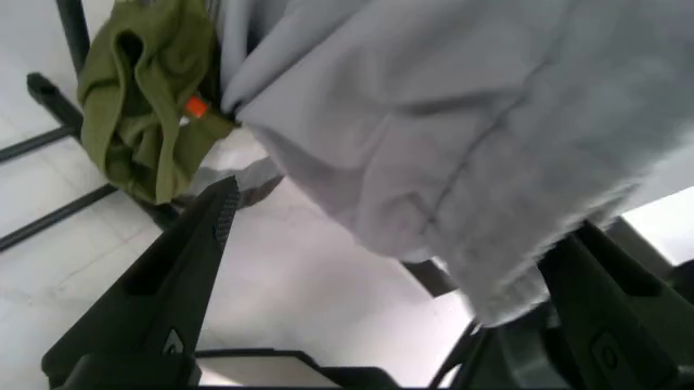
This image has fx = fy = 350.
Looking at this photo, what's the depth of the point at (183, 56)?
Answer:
The point at (183, 56) sits about 0.29 meters away.
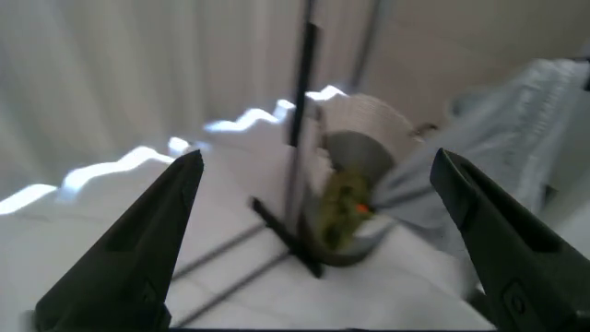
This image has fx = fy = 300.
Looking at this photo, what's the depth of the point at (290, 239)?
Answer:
The point at (290, 239) sits about 1.05 meters away.
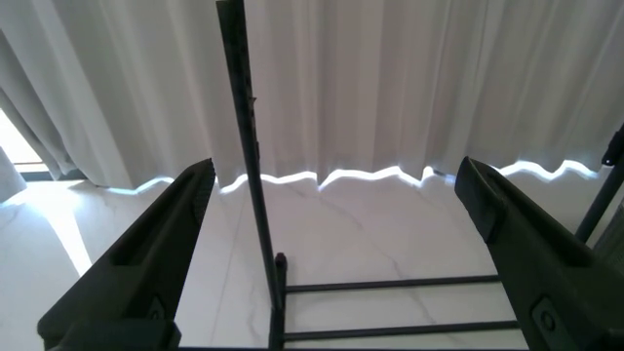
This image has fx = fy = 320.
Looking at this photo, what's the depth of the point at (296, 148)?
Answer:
The point at (296, 148) sits about 1.34 meters away.
